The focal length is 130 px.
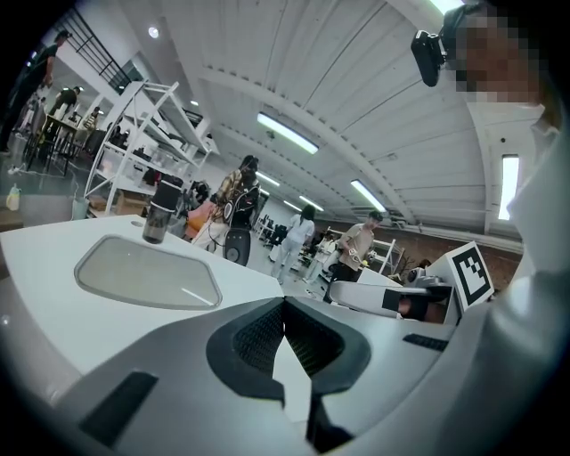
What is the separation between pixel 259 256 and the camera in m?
3.82

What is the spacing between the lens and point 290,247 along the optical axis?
8.168 ft

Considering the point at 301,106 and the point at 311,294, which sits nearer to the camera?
the point at 301,106

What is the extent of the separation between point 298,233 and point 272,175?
346.7cm

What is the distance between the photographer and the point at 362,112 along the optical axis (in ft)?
4.46

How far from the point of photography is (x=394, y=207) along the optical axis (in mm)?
2985

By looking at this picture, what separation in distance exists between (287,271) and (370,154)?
106.22 inches

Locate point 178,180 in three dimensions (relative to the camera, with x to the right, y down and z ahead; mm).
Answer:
(-364, -167, 383)

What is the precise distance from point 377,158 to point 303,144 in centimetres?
137.8

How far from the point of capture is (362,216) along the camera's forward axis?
433.9cm

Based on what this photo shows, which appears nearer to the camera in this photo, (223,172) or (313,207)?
(313,207)

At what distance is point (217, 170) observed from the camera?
5.03 meters

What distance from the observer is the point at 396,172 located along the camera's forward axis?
78.75 inches

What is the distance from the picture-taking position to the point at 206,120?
256.4 cm

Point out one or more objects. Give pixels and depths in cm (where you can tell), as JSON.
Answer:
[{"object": "dark cylindrical bottle", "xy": [161, 208], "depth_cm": 36.3}, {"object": "white tabletop", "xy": [53, 254]}, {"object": "flat grey rounded-rectangle tray", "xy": [147, 275]}]

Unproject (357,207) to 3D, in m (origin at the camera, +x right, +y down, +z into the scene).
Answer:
(2.577, -0.722, 4.339)

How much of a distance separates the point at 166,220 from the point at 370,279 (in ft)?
5.09

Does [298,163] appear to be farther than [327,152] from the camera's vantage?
Yes
